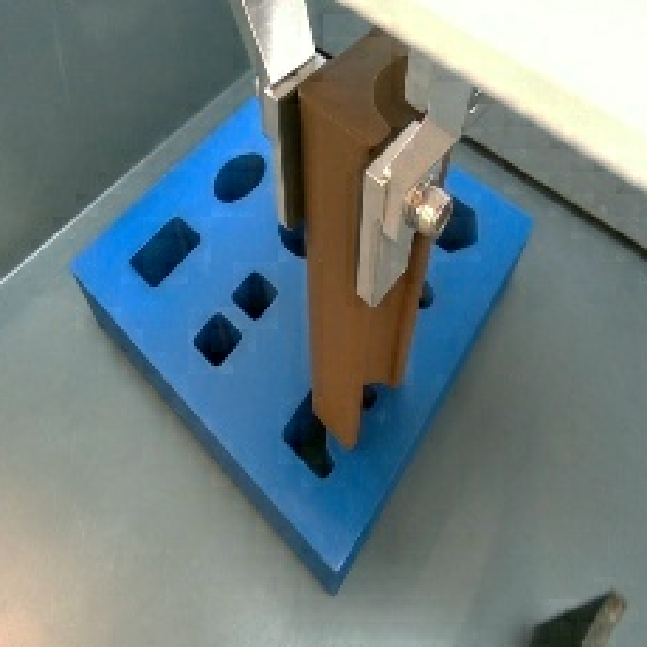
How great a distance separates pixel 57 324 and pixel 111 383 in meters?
0.064

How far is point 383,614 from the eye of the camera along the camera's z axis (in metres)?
0.247

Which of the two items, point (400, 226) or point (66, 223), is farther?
point (66, 223)

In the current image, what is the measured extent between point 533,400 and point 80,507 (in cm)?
30.5

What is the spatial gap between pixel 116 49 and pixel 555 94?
39.1 cm

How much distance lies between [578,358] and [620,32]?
0.300 metres

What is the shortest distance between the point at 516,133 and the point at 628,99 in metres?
0.371

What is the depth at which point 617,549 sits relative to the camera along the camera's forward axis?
265 millimetres

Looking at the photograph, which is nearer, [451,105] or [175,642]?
[451,105]

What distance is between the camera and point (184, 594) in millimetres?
249

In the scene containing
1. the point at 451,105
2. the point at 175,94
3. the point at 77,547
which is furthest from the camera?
the point at 175,94

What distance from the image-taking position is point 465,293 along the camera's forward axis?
0.284 metres

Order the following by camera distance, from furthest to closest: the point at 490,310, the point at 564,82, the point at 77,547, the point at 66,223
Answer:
1. the point at 66,223
2. the point at 490,310
3. the point at 77,547
4. the point at 564,82

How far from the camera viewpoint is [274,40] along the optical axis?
0.391 feet

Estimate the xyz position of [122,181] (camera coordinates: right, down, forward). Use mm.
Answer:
(-185, -98, 399)

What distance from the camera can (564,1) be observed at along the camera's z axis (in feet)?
0.223

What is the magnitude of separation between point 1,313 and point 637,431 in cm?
46.7

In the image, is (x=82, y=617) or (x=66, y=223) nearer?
(x=82, y=617)

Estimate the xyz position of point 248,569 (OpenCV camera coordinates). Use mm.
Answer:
(-44, 109, 256)

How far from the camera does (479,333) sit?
30.7cm

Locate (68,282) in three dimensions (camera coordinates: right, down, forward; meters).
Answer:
(-0.204, -0.025, 0.346)

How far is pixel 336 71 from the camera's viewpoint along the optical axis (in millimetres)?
126

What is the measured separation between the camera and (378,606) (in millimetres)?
249
